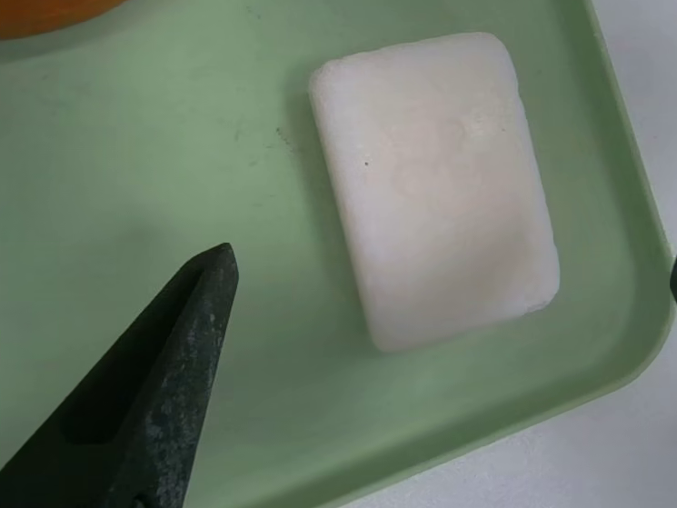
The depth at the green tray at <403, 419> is 19 cm.
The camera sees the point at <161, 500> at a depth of 8 cm.
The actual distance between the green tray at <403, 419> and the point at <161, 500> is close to 12 cm.
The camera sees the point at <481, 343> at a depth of 19 cm.
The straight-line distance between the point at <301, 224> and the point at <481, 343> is 7 cm.
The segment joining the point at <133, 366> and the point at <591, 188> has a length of 17 cm.
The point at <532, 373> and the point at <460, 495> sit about 5 cm from each other.
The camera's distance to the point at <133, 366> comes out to 9 cm.
